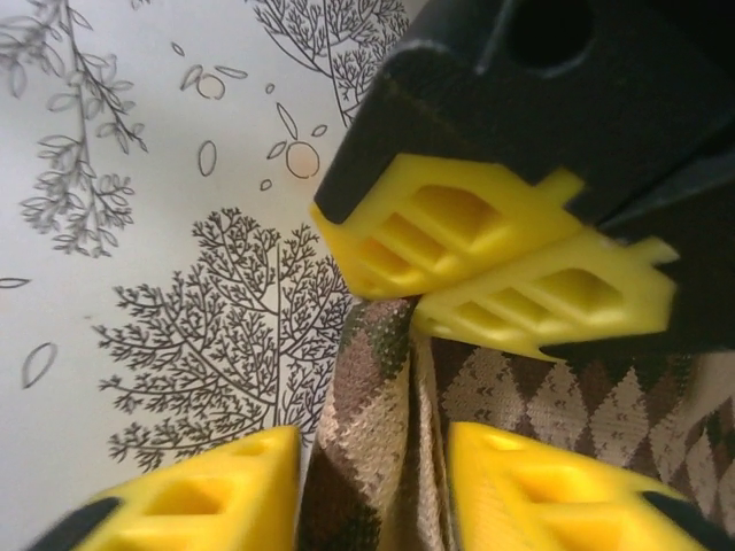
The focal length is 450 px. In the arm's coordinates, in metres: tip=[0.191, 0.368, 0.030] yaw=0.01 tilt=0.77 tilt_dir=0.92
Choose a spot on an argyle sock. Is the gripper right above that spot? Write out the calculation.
Argyle sock: at (379, 414)
Going straight down, the gripper lands at: (376, 446)
Error right in the image ≈ -0.002 m
Error up in the image ≈ 0.007 m
Image right, in the arm's axes = (cos(yaw), sin(yaw)) = (cos(0.01), sin(0.01)) = (1.000, 0.010)
Image up, in the arm's axes = (-sin(yaw), cos(yaw)) = (-0.010, 1.000)
Move = error right · image right + error up · image up = -0.002 · (1.000, 0.010) + 0.007 · (-0.010, 1.000) = (-0.002, 0.007) m
Goal = tip + move = (0.191, 0.368) + (-0.002, 0.007) = (0.189, 0.375) m
Distance to move = √((-0.002)² + 0.007²) = 0.007 m
Lined up (within 0.02 m)? 0.007 < 0.02, so yes
